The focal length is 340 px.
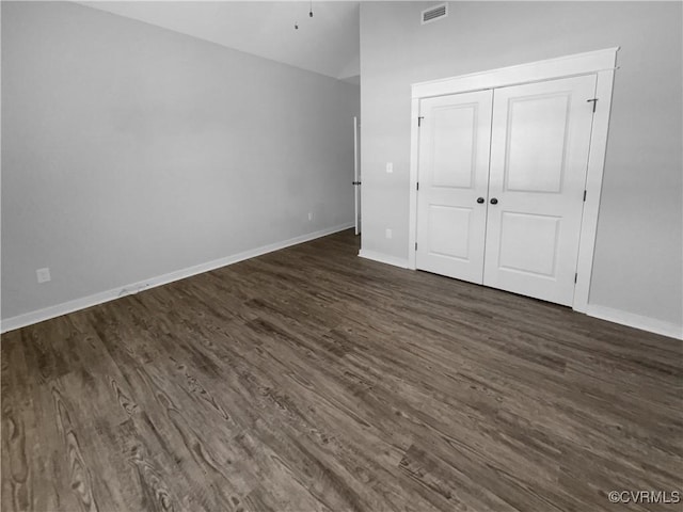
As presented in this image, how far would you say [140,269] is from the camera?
3832 millimetres

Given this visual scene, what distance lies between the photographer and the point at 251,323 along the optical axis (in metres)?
2.99

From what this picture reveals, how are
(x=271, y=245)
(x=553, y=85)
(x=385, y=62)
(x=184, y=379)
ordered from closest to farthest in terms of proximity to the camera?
(x=184, y=379) → (x=553, y=85) → (x=385, y=62) → (x=271, y=245)

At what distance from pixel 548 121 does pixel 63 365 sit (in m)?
4.35

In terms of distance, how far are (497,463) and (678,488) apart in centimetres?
72

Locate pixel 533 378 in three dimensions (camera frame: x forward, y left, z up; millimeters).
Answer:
(2199, -1241, -792)

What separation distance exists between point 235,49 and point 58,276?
3.34m

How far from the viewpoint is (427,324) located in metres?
2.91

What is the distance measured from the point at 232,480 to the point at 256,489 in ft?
0.43

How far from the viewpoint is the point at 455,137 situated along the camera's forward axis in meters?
3.60

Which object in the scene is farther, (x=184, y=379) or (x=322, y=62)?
(x=322, y=62)

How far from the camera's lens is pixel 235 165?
4.60 metres

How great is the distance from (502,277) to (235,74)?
13.4ft

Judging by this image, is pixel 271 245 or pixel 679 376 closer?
pixel 679 376

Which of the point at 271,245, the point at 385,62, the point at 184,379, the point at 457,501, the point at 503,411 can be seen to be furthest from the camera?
the point at 271,245

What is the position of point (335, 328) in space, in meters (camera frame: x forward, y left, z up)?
(2.89, 0.05, -0.61)

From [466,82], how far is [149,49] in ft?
10.9

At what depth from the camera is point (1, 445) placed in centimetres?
176

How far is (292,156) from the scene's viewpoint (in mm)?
5355

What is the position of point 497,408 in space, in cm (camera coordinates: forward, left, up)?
(195, -90, -87)

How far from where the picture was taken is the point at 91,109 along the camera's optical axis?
325 cm

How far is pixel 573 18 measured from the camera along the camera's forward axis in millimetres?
2729

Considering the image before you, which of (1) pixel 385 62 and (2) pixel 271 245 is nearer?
(1) pixel 385 62
